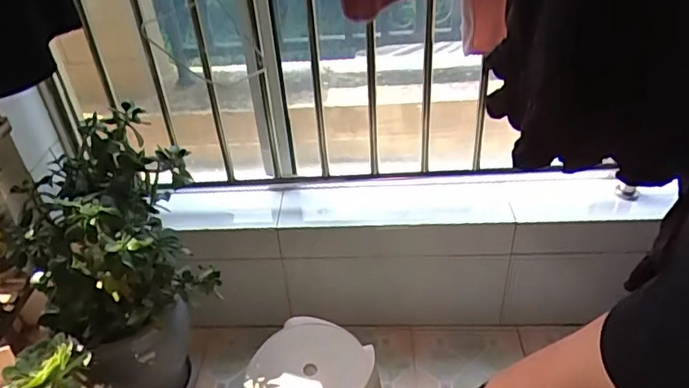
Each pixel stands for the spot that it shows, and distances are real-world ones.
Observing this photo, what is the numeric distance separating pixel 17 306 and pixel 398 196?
3.132 feet

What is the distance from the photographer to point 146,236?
1015 millimetres

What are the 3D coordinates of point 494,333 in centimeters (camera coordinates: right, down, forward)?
(40.9, 38.2, 151.7)

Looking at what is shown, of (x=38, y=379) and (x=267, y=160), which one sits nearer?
(x=38, y=379)

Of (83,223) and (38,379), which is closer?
(38,379)

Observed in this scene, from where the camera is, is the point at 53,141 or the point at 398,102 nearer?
the point at 53,141

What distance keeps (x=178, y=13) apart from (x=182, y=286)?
1046 millimetres

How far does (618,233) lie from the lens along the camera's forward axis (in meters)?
1.332

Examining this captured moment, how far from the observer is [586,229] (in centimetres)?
132.6

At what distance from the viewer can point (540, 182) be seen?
54.18 inches

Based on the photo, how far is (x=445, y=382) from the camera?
1.433 meters

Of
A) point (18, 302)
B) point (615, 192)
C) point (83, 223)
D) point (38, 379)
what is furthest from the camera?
point (615, 192)

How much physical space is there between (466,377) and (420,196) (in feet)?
1.604

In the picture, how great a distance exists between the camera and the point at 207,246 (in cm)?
139.3

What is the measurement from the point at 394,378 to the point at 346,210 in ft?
1.511

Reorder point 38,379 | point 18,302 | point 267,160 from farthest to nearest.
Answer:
point 267,160, point 18,302, point 38,379

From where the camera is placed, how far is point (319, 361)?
3.872 feet

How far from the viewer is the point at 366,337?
1.536m

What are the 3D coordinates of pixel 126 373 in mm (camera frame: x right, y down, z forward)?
(-524, 432, 1275)

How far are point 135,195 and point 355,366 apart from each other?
59.8cm

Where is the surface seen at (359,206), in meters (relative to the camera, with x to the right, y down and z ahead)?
(0.040, 0.032, 1.448)

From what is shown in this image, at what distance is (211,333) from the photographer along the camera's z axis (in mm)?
1560

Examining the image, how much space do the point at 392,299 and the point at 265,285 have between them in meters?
0.352
